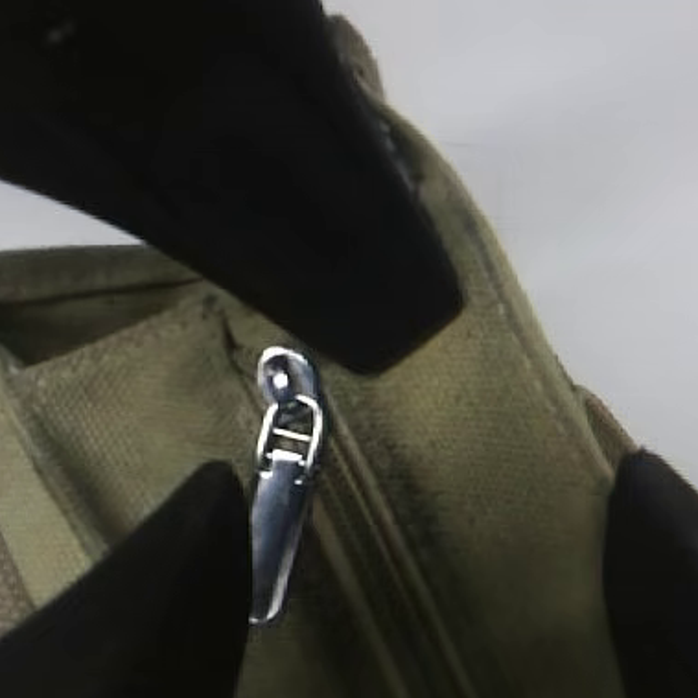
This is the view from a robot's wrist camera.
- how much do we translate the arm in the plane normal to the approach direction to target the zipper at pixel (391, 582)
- Left 1 centimeter and down 2 centimeters.
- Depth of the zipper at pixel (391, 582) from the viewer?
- 14 centimeters.
